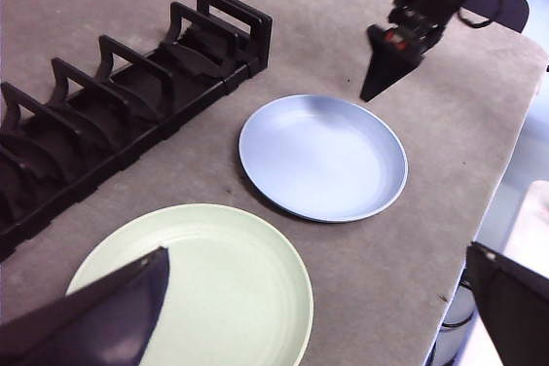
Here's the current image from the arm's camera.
[request] How far is the plate located at (316,152) in front of your fingers, counting only the gripper's forward direction?
[reply] 0.399 m.
[request] Tell me the sideways distance I'd have to cover to line up with the plate located at (316,152).
[reply] Left: 0.003 m.
